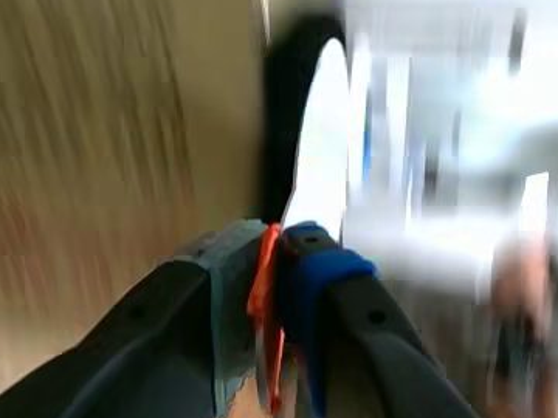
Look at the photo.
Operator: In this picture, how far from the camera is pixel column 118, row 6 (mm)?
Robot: That's 122 mm.
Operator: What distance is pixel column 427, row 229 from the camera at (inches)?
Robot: That's 96.5 in.
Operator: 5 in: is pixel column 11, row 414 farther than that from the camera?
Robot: no
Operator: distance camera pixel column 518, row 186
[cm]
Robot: About 238.5 cm from the camera.
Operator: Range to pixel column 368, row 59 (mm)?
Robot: Roughly 2366 mm from the viewpoint.
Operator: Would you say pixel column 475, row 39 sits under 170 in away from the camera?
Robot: yes
